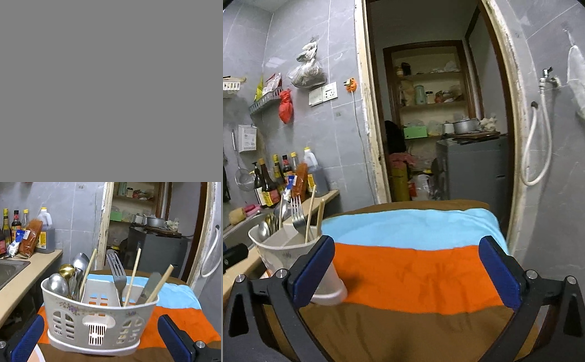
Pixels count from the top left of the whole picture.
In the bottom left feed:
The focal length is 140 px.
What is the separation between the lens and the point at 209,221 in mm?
726

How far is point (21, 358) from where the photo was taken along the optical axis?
57 mm

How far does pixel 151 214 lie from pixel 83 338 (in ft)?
7.082

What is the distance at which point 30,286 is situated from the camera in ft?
1.331

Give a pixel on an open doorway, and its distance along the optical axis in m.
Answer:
[154, 211], 1.895 m

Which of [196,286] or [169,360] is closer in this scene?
[169,360]

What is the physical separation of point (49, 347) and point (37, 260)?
0.476 metres

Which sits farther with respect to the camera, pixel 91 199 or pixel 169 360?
pixel 91 199

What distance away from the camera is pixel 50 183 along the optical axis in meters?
0.605

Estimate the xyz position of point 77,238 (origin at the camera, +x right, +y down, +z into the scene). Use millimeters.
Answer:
(-190, -191, 758)

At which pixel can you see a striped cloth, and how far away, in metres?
[181,315], 0.371 metres

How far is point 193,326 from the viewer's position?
33.1cm

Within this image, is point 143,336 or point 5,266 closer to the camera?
point 143,336

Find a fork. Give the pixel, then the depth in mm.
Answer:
(118, 273), 236 mm

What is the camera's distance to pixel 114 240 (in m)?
1.918

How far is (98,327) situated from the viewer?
18.9cm

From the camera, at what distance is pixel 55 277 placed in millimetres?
215

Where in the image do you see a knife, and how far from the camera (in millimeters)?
(150,288), 231 millimeters

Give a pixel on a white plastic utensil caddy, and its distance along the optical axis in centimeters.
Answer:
(98, 322), 18.4 centimeters

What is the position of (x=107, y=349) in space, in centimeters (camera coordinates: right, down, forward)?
(-0.4, 13.9, 21.7)

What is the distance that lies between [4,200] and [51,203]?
0.371 m

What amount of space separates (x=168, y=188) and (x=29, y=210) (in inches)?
71.74
